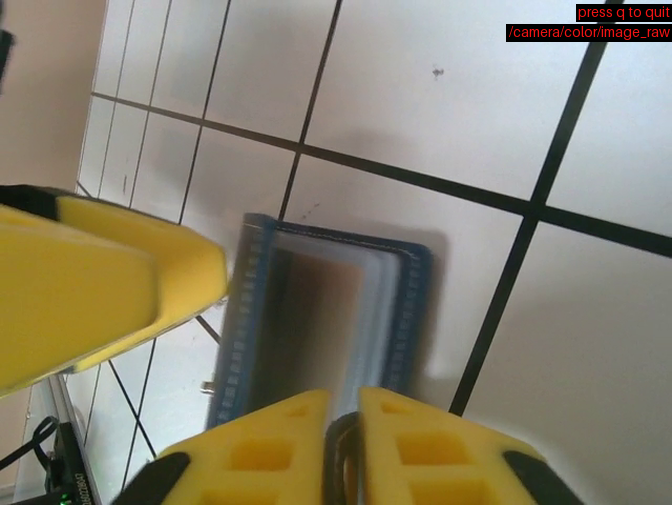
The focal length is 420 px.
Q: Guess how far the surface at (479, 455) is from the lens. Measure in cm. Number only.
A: 6.3
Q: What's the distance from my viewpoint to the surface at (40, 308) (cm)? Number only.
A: 7.5
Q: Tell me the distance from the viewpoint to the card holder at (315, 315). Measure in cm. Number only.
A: 14.2
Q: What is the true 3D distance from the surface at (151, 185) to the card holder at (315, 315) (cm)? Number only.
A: 20.7
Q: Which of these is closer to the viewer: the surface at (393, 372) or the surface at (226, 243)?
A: surface at (393, 372)
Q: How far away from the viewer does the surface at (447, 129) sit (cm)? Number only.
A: 11.9
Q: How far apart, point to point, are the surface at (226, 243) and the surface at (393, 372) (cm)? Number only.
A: 12.1
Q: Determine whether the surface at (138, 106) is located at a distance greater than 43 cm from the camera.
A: no
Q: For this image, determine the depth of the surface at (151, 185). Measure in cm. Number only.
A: 29.2
